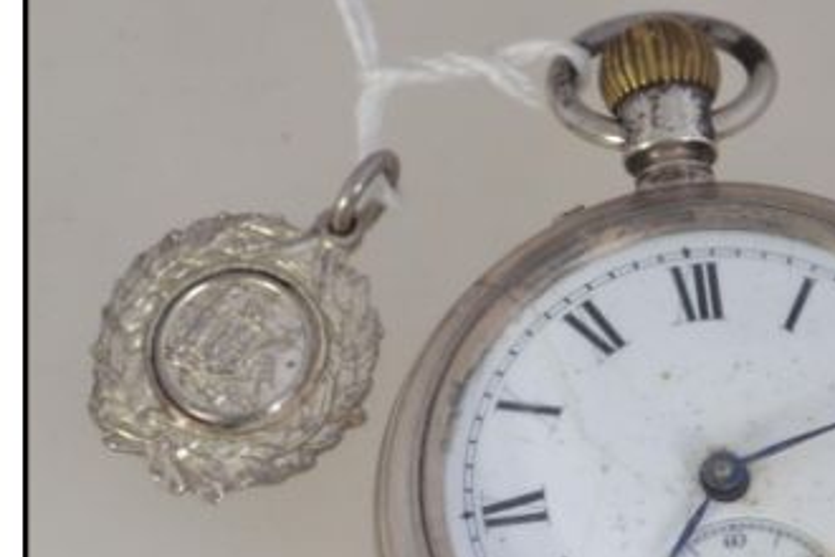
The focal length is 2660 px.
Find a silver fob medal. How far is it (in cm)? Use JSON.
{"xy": [241, 345], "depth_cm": 20.6}
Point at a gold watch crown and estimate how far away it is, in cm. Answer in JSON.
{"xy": [656, 59], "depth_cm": 21.0}
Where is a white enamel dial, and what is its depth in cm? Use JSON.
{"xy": [737, 535], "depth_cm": 19.7}
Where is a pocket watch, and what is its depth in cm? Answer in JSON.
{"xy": [719, 479], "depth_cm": 19.7}
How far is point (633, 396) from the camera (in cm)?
20.1
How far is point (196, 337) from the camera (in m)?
0.206
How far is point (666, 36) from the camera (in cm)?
21.1
